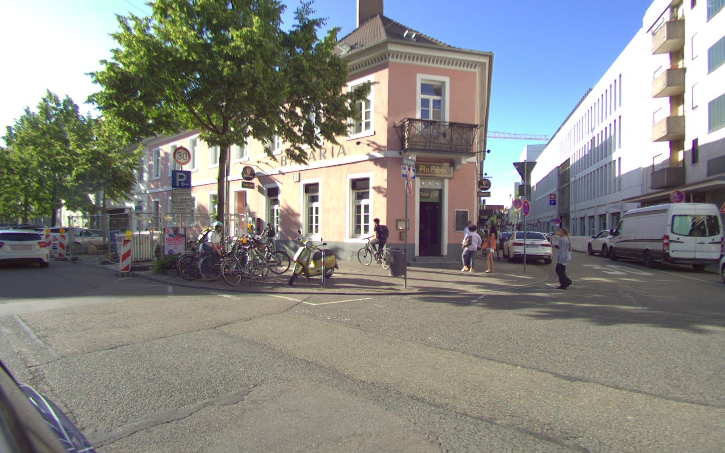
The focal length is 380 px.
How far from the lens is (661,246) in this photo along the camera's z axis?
15.3 m

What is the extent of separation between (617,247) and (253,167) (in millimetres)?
19487

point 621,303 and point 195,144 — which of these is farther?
point 195,144

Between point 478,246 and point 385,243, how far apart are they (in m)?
3.28

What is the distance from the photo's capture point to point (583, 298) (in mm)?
8810

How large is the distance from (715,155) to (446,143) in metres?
15.6

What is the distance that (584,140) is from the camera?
143ft

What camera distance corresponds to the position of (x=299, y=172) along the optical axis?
60.0 feet

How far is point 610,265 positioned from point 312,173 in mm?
14157

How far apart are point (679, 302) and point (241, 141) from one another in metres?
11.8

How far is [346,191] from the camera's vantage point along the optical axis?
640 inches

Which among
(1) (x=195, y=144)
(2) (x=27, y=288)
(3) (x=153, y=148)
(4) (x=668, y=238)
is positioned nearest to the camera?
(2) (x=27, y=288)

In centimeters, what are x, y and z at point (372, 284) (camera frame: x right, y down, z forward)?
(25, 152, 1034)

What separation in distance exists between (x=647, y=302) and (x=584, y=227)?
41.4 meters

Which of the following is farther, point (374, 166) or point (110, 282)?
point (374, 166)

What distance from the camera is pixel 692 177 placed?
71.9ft

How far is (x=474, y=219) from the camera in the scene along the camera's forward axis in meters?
15.9

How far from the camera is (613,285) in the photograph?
35.9 ft

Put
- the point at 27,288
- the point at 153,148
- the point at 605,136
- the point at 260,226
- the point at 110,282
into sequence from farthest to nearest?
the point at 605,136 → the point at 153,148 → the point at 260,226 → the point at 110,282 → the point at 27,288

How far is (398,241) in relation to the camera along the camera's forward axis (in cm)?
1496

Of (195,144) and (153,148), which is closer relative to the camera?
(195,144)

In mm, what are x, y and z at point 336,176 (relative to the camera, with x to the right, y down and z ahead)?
(-1142, -2128, 16654)

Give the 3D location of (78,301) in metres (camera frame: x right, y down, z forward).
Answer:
(-5.55, 1.41, 7.42)
